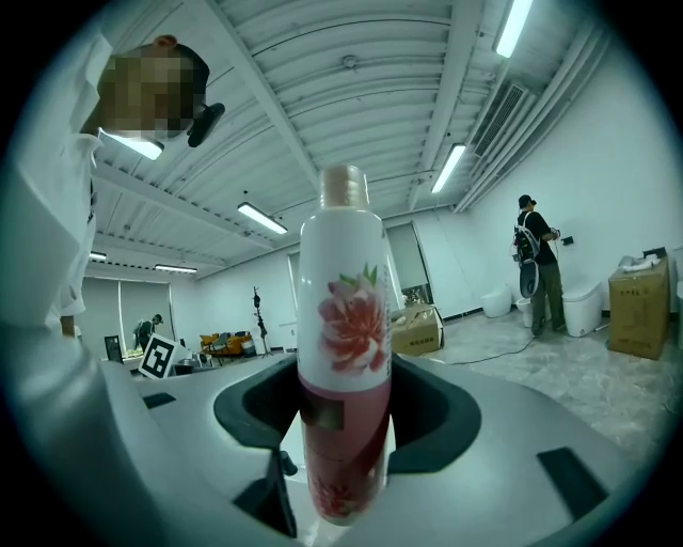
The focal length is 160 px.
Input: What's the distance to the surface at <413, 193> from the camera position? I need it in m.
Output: Looks like 2.971m.
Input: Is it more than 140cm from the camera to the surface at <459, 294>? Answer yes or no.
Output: yes
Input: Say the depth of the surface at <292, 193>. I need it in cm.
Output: 248.4cm.
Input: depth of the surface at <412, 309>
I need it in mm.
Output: I'd say 2542mm.
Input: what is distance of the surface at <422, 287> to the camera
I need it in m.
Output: Looks like 3.726m.
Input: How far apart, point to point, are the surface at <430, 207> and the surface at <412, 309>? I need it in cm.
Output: Best guess: 257.7cm.
